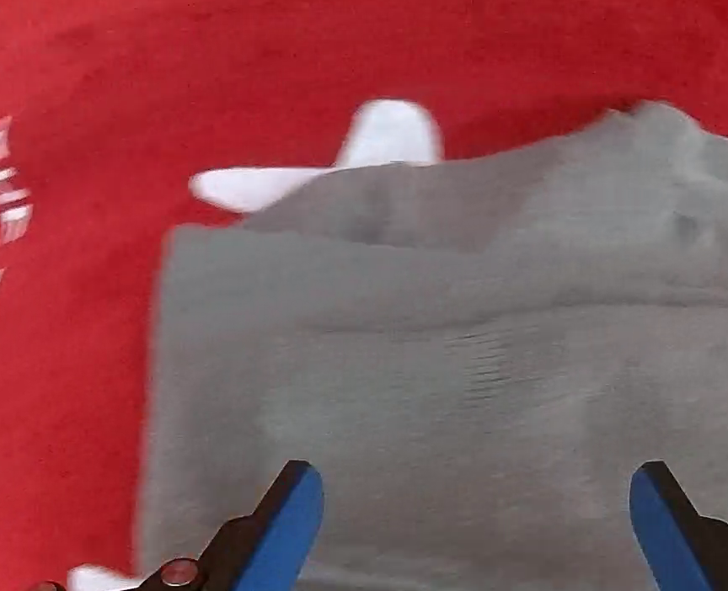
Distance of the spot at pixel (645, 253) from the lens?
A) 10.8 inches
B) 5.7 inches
B

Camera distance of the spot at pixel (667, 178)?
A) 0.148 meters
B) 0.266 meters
A

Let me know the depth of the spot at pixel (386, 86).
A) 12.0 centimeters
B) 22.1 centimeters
B

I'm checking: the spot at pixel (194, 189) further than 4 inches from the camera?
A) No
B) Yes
B

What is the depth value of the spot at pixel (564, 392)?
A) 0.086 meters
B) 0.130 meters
B

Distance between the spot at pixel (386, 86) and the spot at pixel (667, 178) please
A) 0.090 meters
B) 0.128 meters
B

